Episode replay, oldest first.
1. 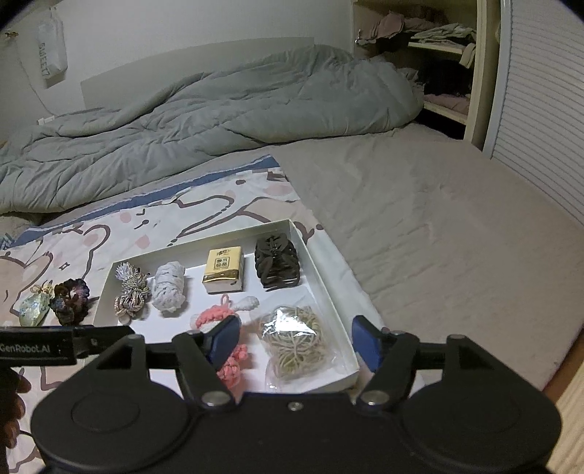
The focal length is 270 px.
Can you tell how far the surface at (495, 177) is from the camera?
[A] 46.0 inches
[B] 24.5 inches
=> [B] 24.5 inches
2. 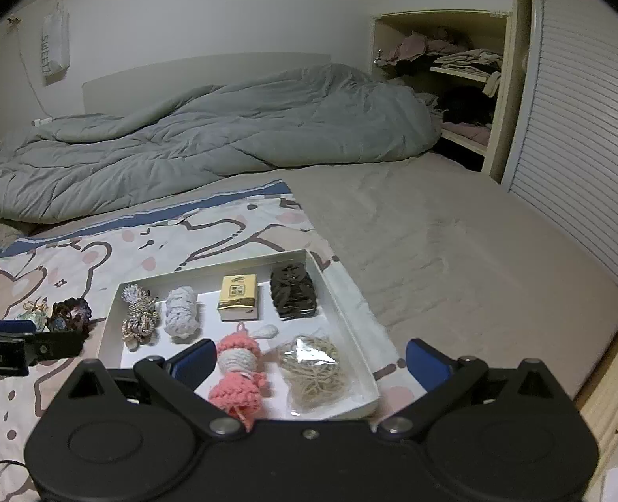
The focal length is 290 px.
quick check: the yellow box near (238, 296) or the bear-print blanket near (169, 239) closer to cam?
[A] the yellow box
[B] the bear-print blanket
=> [A] the yellow box
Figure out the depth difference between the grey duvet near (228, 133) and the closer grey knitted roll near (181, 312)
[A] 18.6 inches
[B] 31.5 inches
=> [A] 18.6 inches
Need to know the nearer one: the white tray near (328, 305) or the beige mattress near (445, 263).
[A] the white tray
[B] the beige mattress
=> [A] the white tray
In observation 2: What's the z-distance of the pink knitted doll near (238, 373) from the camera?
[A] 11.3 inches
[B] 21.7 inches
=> [A] 11.3 inches
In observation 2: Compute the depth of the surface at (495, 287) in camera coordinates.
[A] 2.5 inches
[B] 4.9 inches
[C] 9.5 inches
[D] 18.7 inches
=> [D] 18.7 inches
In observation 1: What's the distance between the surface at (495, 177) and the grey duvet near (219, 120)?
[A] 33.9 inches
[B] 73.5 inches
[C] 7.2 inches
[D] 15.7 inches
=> [A] 33.9 inches
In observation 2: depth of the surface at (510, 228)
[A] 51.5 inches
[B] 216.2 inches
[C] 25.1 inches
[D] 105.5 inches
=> [C] 25.1 inches
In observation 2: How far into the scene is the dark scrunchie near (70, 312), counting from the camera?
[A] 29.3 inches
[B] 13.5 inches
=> [B] 13.5 inches
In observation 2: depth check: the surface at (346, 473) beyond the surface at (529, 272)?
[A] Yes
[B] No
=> [B] No
